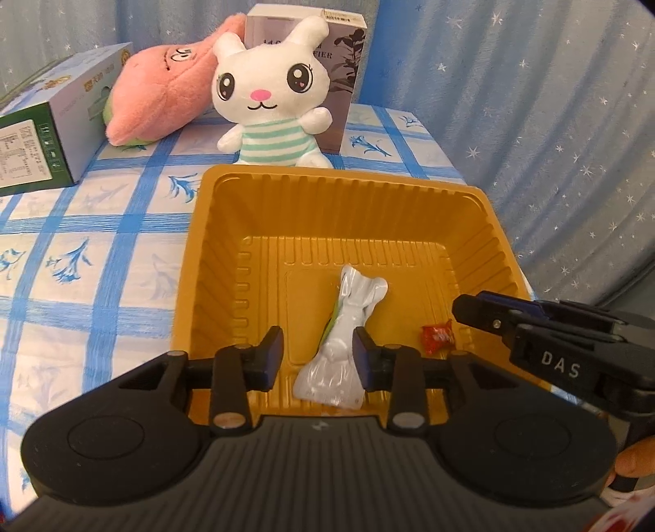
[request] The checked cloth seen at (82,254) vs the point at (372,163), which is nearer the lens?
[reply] The checked cloth seen at (82,254)
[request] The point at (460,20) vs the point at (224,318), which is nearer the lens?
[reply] The point at (224,318)
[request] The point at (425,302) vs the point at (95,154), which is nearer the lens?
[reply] The point at (425,302)
